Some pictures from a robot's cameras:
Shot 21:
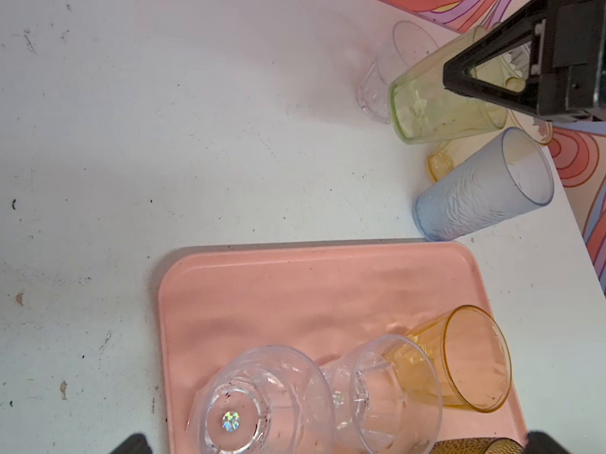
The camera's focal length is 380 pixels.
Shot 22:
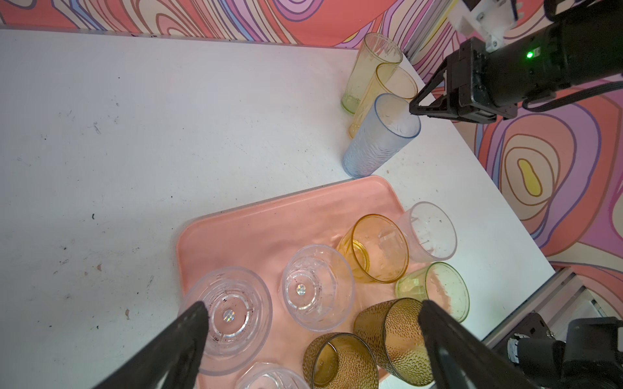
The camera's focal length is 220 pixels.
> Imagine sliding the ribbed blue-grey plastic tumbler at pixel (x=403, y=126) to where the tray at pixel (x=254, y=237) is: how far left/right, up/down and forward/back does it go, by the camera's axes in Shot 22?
24.4 cm left; 16.9 cm down; 5.2 cm back
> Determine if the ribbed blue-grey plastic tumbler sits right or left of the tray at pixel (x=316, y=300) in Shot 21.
right
